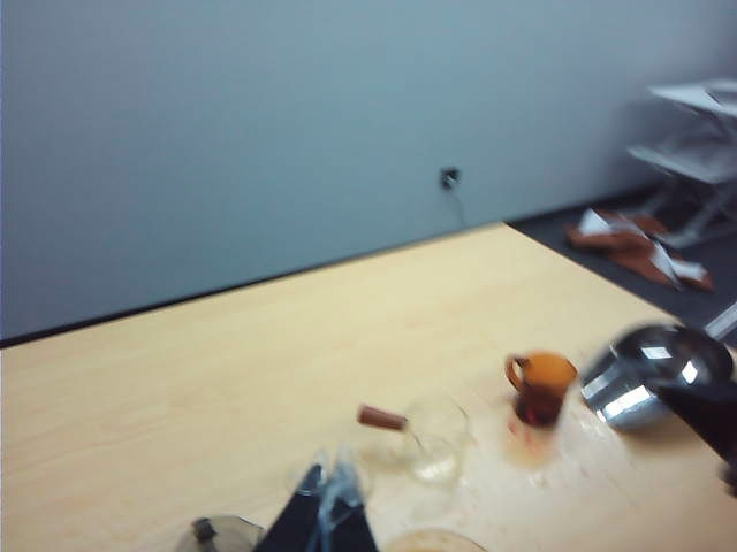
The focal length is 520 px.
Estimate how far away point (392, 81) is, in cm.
200.6
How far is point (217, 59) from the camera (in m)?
1.63
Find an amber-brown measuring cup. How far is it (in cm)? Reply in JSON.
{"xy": [546, 374], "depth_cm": 53.9}
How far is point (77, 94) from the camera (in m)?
1.49
